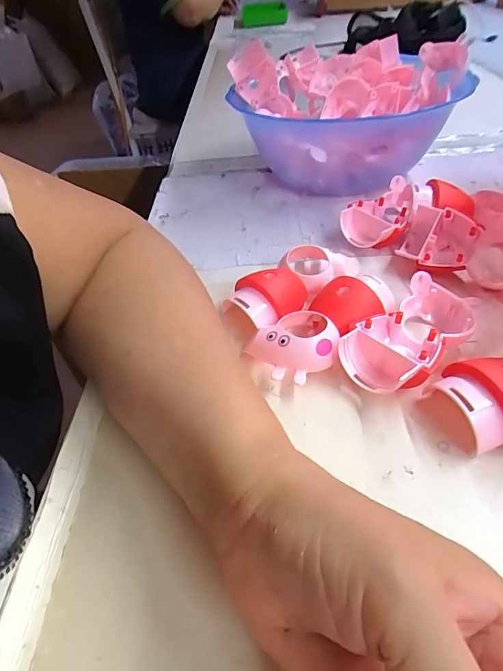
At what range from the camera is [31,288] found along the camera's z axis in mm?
197

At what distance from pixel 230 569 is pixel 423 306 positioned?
217 mm

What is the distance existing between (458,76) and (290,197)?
0.194 m

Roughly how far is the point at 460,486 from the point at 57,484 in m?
0.208

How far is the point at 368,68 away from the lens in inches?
16.96

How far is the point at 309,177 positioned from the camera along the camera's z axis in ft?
1.485

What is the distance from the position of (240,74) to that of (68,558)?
454 millimetres

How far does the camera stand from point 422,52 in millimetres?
408

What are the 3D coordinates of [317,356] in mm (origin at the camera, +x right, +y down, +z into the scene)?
(40, 13, 240)

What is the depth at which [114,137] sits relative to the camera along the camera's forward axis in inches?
82.02

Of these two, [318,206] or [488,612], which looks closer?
[488,612]

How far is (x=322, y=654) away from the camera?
5.07 inches

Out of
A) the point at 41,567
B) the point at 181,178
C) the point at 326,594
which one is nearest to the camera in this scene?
the point at 326,594

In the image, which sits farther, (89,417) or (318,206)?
(318,206)

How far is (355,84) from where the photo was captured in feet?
1.373

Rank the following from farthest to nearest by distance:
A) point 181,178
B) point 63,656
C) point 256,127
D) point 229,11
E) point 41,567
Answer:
point 229,11, point 181,178, point 256,127, point 41,567, point 63,656

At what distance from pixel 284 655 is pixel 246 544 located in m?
0.038

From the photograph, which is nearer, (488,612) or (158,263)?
(488,612)

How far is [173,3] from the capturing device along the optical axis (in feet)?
4.576

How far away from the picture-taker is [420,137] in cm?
38.1

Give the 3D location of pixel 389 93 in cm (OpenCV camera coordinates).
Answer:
(14.7, -25.8, 42.5)

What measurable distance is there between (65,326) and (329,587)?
0.195 meters

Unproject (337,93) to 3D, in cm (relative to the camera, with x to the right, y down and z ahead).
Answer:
(9.4, -26.5, 43.7)
